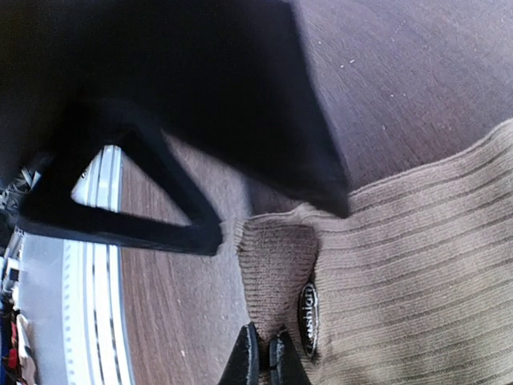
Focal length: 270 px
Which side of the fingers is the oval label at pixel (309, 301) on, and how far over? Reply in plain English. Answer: Close to 0.015 meters to the right.
